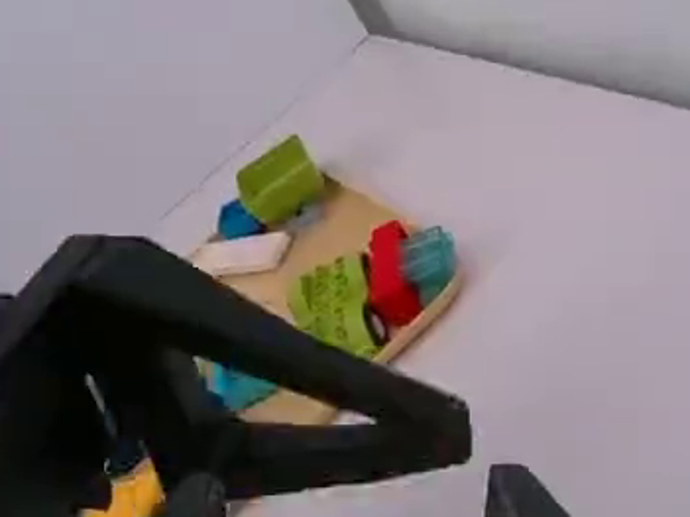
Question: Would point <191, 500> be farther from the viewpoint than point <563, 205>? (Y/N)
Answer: N.

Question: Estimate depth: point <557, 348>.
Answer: 41 cm.

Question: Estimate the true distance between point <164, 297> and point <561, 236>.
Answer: 36 cm.

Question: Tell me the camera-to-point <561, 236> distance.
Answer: 47 cm.

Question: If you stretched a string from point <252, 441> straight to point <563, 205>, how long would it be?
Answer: 36 cm.

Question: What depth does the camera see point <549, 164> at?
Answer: 52 cm.

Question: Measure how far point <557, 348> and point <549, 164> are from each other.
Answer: 16 cm.

